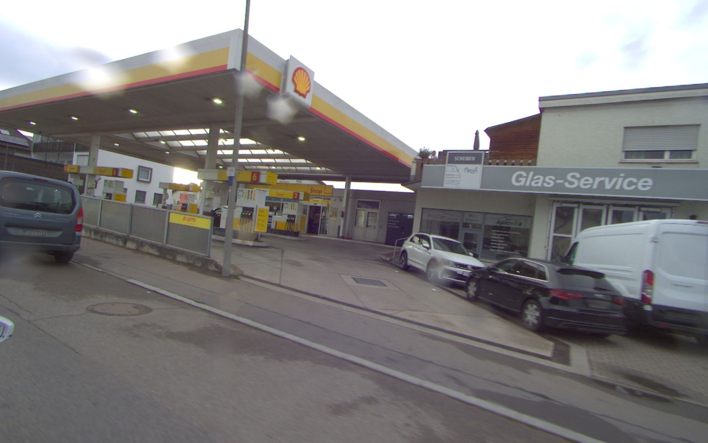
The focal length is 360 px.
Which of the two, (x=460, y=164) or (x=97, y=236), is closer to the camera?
(x=97, y=236)

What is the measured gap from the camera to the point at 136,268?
28.0 feet

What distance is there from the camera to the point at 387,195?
2539 centimetres

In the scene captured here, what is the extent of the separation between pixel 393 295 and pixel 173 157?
2510 cm

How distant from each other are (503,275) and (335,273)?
4960 mm

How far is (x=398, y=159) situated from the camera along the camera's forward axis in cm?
1849

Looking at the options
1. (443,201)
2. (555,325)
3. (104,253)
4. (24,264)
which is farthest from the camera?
(443,201)

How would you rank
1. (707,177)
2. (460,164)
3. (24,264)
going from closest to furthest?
1. (24,264)
2. (707,177)
3. (460,164)

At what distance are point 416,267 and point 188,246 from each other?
796 cm

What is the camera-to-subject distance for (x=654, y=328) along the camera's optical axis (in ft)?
26.0

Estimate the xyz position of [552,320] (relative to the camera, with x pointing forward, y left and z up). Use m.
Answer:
(6.92, -3.75, -1.63)

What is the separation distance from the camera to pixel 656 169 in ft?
38.3

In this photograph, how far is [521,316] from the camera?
310 inches

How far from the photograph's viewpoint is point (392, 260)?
18479mm

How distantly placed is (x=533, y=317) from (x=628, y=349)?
1.72m

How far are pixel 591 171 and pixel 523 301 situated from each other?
23.9 feet

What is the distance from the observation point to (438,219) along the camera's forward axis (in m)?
17.3

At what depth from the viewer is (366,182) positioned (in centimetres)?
2793

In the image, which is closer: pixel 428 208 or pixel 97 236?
pixel 97 236

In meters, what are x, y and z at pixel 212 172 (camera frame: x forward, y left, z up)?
(15.87, 6.25, 2.46)

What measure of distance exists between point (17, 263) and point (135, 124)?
12849mm

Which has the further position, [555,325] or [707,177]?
[707,177]

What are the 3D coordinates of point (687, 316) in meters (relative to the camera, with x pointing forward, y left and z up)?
(6.99, -6.37, -1.57)
